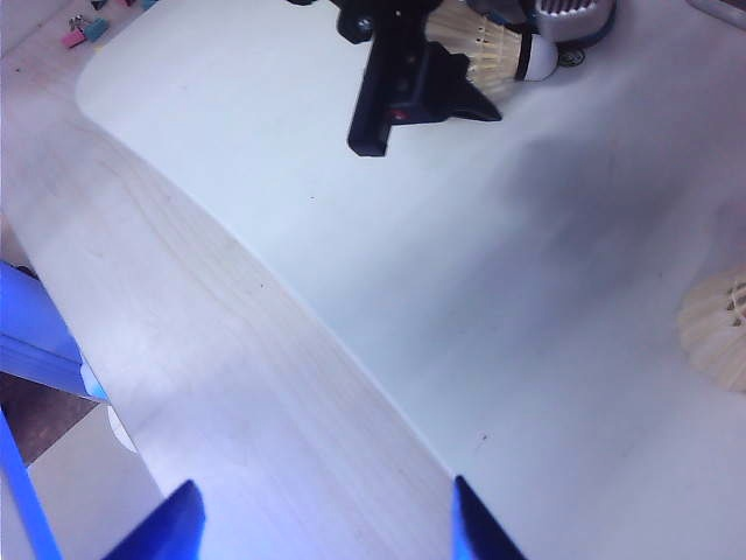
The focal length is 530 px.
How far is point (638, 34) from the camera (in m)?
0.329
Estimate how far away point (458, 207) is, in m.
0.313
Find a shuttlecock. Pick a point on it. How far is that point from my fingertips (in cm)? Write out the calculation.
Where the fingertips would meet: at (330, 484), depth ≈ 9.6 cm
Shuttlecock: at (713, 309), depth ≈ 24.9 cm
Forward = object depth - fingertip depth = 24.9 - 9.6 = 15.3 cm
Right of the fingertips ≈ 16.5 cm
Down from the fingertips ≈ -2.2 cm
Distance = sqrt(forward^2 + right^2 + down^2) = sqrt(15.3^2 + 16.5^2 + (-2.2)^2) = 22.6 cm
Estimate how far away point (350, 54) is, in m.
0.391
